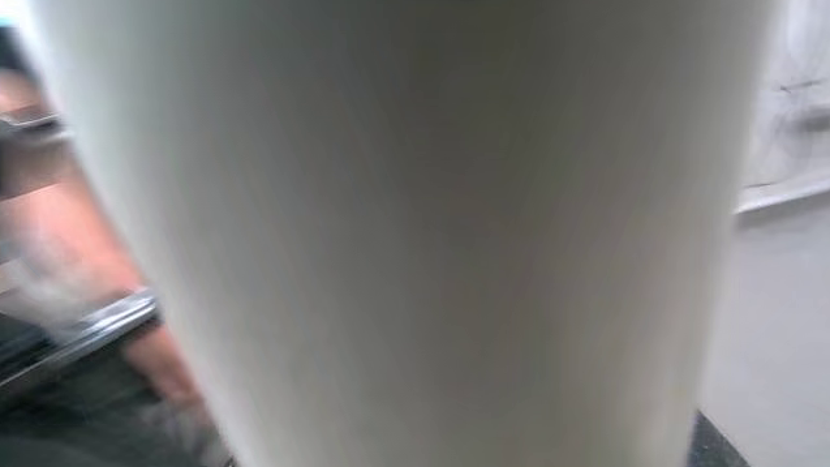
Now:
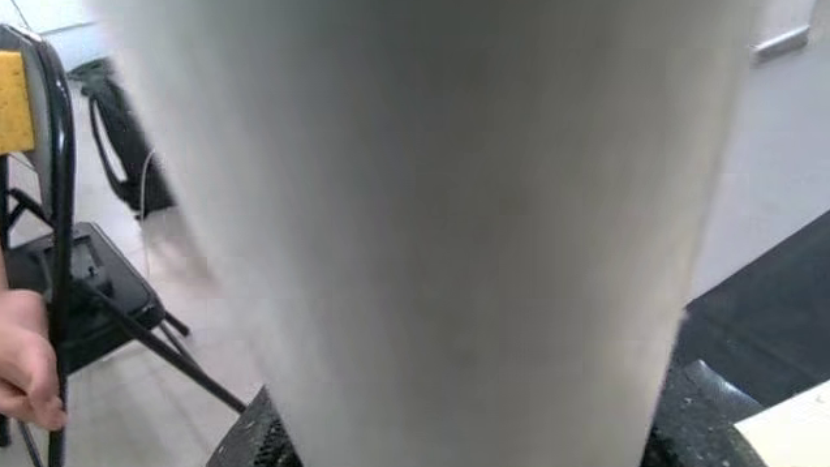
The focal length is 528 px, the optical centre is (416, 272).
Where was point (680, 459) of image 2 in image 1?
moved
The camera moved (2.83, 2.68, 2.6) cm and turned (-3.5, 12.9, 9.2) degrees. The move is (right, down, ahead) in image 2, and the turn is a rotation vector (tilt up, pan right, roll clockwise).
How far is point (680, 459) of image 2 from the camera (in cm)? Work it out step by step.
Match in image 1: it moved, so can't triangulate
Depth by eye ~ 6.1 cm
